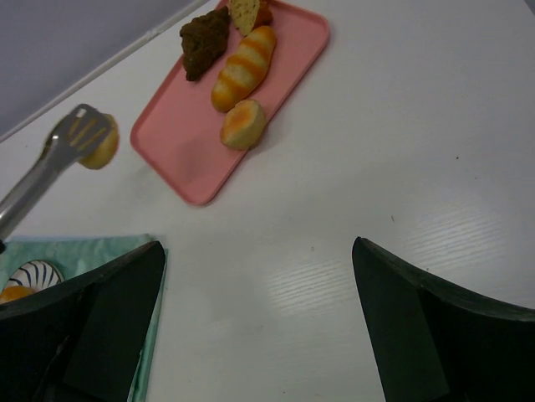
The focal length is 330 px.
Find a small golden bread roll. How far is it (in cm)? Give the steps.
Location: (244, 71)
Edge pixels: (215, 109), (274, 31)
Apparent span = √((274 - 215)² + (109 - 31)²) = 98 px
Physical span ≈ 12.9 cm
Depth = focal length × physical span / apparent span = 330 × 12.9 / 98 = 43.4 cm
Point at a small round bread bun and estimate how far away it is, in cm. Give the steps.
Location: (244, 123)
Edge pixels: (236, 149), (252, 99)
Apparent span = √((252 - 236)² + (149 - 99)²) = 52 px
Physical span ≈ 6.3 cm
Depth = focal length × physical span / apparent span = 330 × 6.3 / 52 = 40.0 cm
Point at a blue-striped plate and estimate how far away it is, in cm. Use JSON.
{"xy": [38, 274], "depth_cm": 54.9}
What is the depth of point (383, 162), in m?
0.352
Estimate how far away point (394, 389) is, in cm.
9.9
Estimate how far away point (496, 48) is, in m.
0.329
